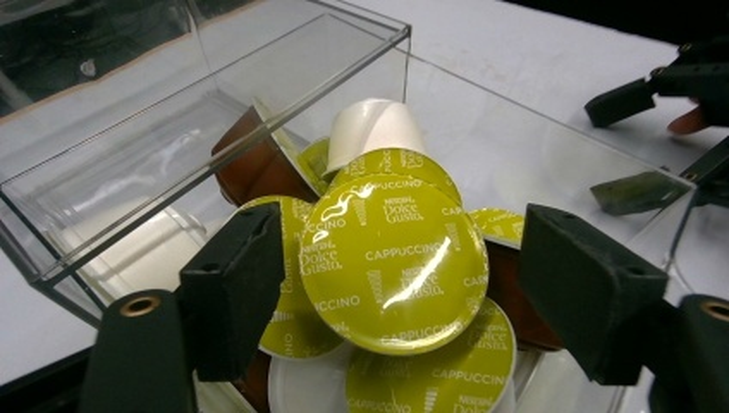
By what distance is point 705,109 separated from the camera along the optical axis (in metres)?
0.336

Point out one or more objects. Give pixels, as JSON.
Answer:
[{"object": "top cappuccino capsule", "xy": [396, 262]}]
